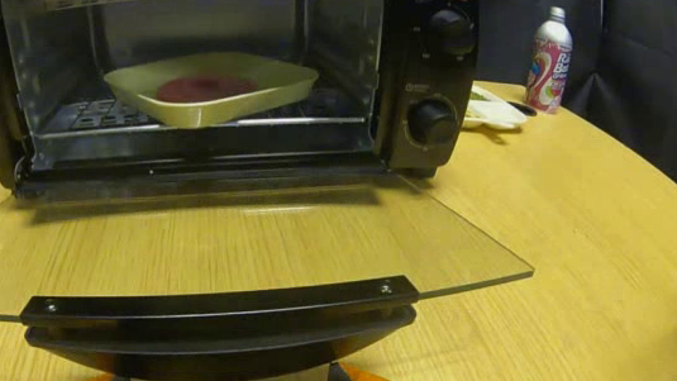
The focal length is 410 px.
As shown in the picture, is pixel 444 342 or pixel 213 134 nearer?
pixel 444 342

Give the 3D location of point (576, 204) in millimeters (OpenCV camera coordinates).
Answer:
(213, 10, 313)

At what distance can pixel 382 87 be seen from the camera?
0.804 feet

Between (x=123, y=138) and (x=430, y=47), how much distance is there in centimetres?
20.9

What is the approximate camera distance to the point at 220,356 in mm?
104

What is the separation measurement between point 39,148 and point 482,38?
0.781m

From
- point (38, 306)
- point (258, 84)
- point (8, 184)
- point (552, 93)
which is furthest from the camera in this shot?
point (552, 93)

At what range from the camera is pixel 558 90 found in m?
0.511

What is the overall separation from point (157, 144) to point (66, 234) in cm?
9.0

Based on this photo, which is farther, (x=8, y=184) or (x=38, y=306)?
(x=8, y=184)

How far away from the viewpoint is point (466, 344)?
179 mm

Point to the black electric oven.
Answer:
(213, 60)

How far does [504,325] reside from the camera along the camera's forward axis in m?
0.191

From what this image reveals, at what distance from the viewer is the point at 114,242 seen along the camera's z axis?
0.207 meters

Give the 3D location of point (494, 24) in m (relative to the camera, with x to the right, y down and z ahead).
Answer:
(0.336, -0.373, 0.721)

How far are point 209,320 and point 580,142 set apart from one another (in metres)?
0.512

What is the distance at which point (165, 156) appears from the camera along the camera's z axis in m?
0.244

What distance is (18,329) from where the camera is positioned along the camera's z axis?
0.448 ft
